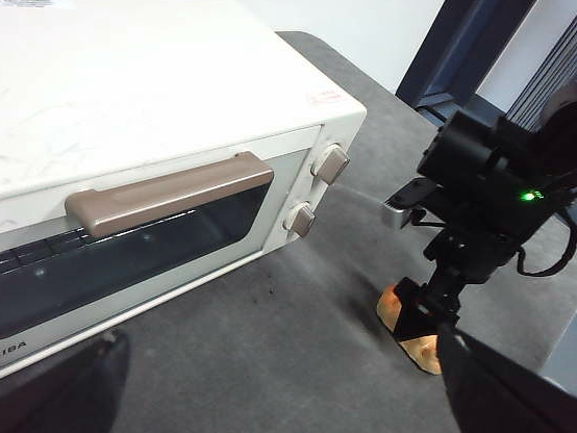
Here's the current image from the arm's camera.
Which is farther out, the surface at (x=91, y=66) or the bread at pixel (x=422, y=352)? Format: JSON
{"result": "bread at pixel (x=422, y=352)"}

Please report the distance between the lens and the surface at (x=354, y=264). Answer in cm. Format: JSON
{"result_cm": 59.2}

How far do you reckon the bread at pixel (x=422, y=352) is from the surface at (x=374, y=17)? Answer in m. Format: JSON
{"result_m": 1.127}

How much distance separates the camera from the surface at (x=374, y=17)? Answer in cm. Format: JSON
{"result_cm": 136.4}

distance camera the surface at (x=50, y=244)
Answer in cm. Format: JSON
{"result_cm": 27.1}

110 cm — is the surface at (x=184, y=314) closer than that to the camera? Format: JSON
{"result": true}

